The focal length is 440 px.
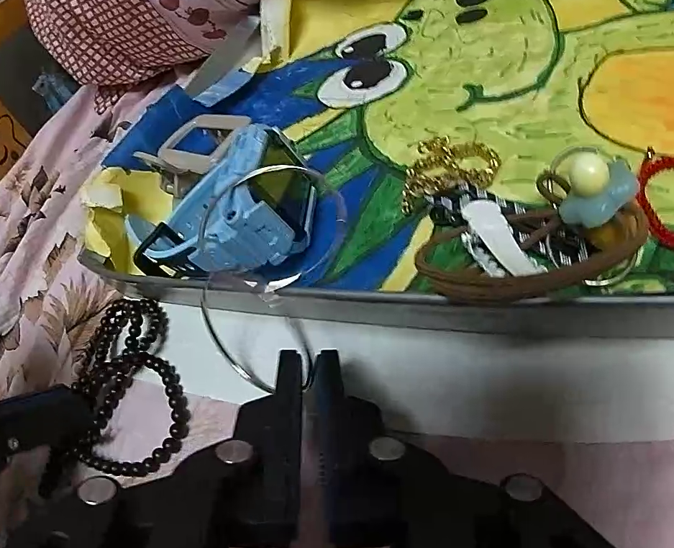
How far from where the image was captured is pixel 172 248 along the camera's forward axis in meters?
0.160

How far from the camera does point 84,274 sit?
0.222 meters

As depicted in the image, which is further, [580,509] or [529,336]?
[529,336]

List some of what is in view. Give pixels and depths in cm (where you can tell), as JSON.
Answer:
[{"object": "grey metal tray", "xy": [529, 317], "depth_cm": 9.8}, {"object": "blue watch", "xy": [240, 209], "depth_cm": 14.0}, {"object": "black bead necklace", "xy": [141, 367]}, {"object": "thin wire bangle", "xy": [217, 350]}]

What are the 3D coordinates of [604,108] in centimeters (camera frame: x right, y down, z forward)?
(10.4, -6.1, 13.8)

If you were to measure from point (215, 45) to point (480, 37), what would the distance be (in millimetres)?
220

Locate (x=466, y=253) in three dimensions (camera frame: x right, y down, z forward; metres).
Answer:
(0.041, -0.006, 0.135)

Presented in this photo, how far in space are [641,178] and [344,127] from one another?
0.446 ft

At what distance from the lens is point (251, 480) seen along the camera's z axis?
79 millimetres

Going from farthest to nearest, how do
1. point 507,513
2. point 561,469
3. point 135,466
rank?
point 135,466
point 561,469
point 507,513

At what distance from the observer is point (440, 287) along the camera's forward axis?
0.094m

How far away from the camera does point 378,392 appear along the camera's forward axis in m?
0.125

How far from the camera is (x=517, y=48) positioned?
179mm

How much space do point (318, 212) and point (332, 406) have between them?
0.096 meters

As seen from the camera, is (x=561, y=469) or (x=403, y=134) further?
(x=403, y=134)

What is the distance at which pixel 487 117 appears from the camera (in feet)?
0.538

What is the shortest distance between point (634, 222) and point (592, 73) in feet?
0.322

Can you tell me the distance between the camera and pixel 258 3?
0.893ft
